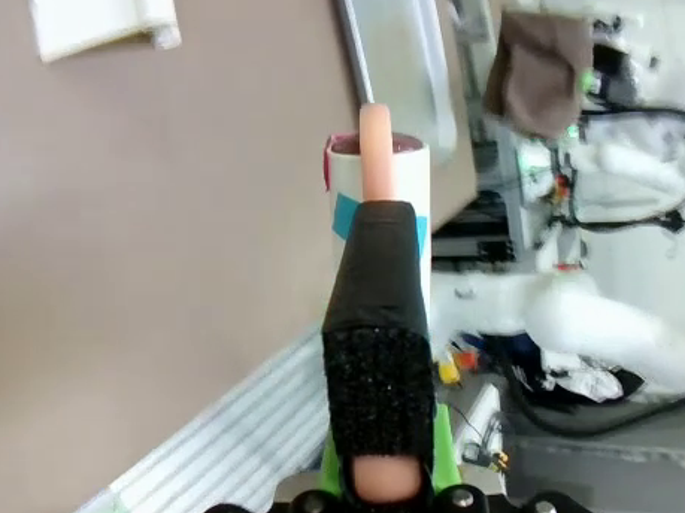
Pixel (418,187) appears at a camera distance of 181 mm.
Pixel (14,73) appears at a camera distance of 330 mm.
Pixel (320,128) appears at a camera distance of 644 mm.
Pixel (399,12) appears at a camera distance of 820 mm.
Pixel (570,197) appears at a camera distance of 2336 mm.
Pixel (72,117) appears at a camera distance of 376 mm.
